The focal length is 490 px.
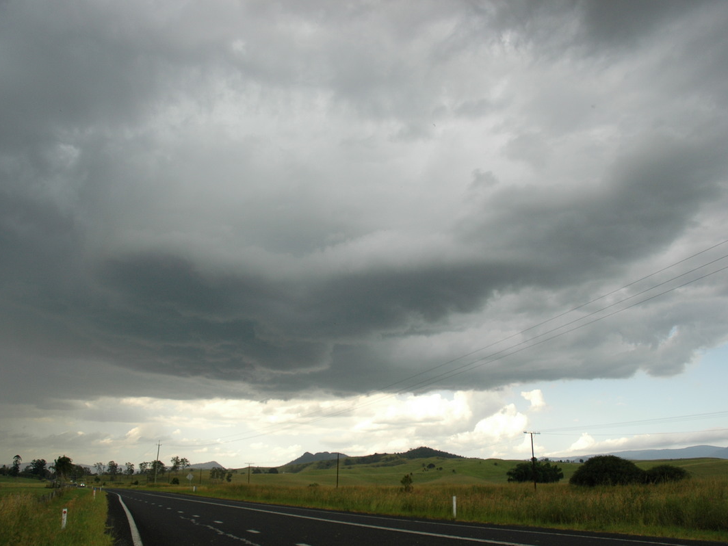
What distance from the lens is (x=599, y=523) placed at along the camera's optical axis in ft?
65.8

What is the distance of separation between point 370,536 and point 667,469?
65.2m

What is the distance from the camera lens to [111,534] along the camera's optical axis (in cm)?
1898

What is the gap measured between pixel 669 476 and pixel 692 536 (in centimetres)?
5266

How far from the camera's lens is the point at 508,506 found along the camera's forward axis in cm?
2511

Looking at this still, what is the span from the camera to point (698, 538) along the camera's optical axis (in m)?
16.2

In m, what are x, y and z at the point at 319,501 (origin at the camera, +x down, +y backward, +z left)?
(19.64, -41.36, 3.77)

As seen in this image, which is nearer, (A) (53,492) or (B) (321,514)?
(B) (321,514)

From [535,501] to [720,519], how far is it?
25.6 feet

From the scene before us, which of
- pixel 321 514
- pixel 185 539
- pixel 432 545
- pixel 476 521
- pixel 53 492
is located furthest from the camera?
pixel 53 492

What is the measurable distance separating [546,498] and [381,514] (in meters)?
9.16

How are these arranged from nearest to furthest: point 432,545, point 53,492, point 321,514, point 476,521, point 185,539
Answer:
1. point 432,545
2. point 185,539
3. point 476,521
4. point 321,514
5. point 53,492

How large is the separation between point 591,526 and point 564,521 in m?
2.43

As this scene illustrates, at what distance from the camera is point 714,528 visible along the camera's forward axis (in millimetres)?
19240

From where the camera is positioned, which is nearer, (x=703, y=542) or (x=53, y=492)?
(x=703, y=542)

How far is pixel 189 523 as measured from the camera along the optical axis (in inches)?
894

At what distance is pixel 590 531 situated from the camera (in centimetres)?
1821

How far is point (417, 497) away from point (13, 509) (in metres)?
21.6

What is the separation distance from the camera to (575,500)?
23.5 metres

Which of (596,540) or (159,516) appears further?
(159,516)

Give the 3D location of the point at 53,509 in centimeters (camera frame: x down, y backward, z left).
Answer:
(1617, -3282, 2111)

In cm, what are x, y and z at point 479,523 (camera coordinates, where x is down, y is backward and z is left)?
(1122, -2171, -513)

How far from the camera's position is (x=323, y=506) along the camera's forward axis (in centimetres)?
3744
